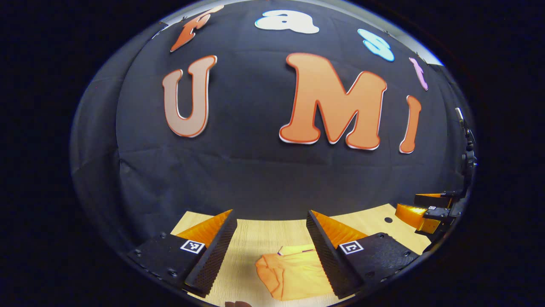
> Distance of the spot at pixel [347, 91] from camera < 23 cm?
nope
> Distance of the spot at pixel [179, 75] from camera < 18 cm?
nope
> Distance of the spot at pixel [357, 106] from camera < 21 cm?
nope
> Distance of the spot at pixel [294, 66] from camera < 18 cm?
nope
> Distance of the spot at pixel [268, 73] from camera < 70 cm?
yep
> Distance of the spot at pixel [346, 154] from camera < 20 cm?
nope
